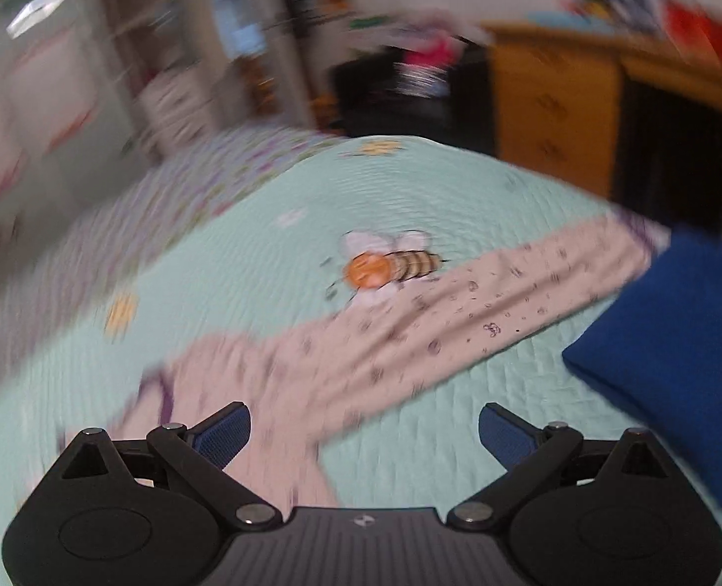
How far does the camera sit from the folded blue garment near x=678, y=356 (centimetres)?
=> 20.4
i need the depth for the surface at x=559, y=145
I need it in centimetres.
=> 94.2
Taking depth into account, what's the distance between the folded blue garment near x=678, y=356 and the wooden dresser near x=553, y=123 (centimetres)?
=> 95.8
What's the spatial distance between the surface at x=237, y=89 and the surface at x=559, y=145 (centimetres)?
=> 391.0
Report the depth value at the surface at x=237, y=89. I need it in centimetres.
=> 366.6
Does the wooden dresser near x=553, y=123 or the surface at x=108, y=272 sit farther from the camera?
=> wooden dresser near x=553, y=123
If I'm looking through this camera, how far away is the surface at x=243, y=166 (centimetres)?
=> 84.0
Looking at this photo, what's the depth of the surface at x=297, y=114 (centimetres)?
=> 235.9
